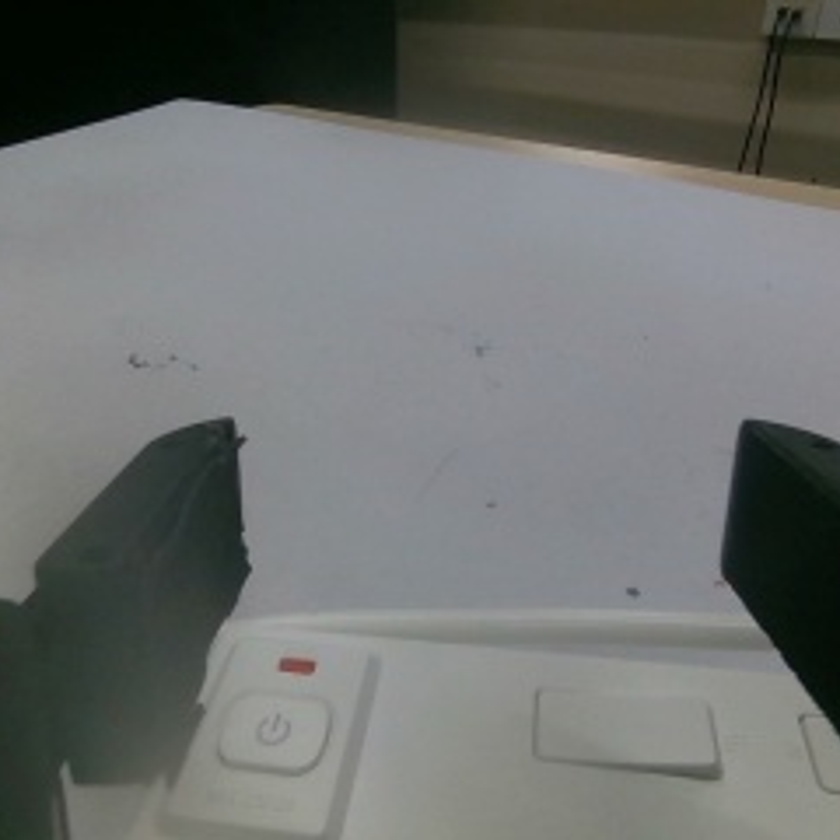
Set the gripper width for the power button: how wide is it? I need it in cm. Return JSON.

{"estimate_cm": 1.2}

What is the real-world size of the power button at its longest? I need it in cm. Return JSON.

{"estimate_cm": 1.8}

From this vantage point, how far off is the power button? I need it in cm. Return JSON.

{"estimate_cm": 12.8}

